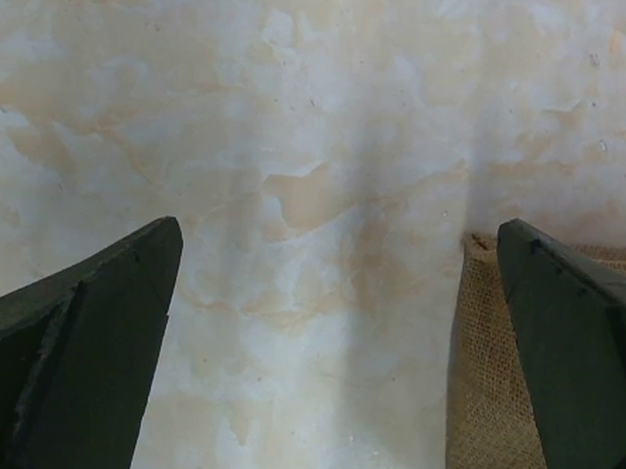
1. Say whether the beige cloth at pixel (x=495, y=462) is less than 90 mm from the pincer tips. True or false?
false
